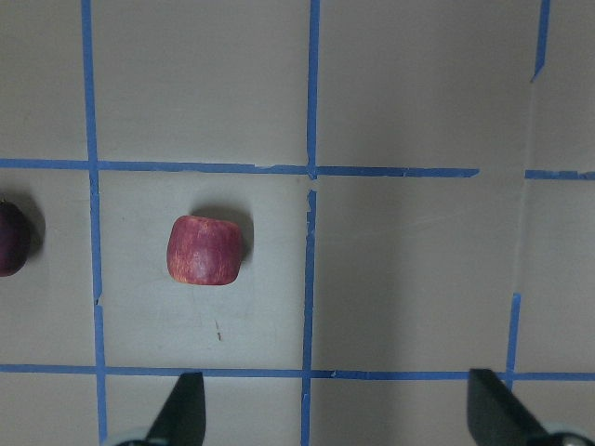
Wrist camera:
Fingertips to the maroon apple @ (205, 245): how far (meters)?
0.288
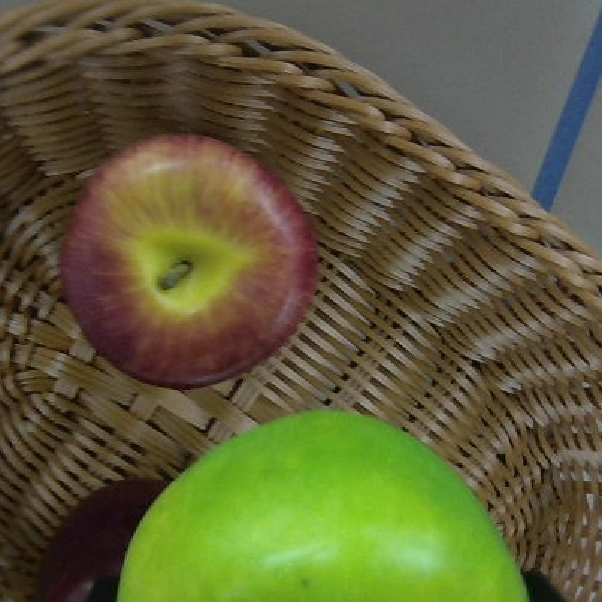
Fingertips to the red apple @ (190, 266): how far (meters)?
0.092
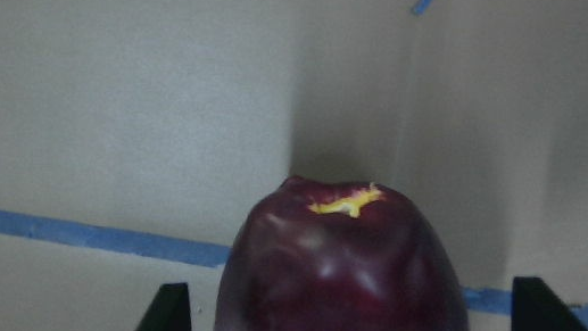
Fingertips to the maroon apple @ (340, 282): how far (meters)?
0.022
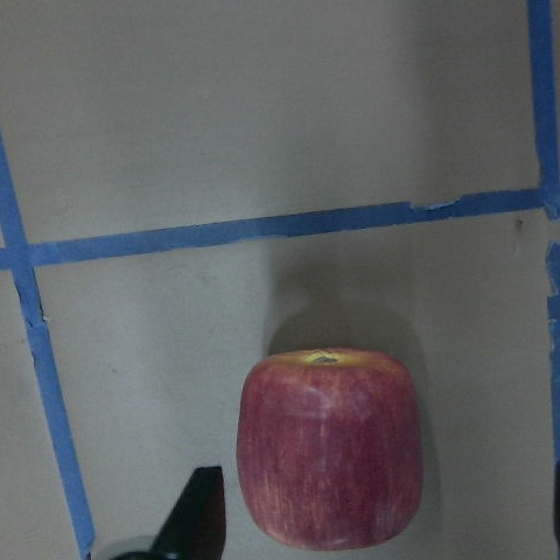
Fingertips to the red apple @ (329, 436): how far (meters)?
0.027
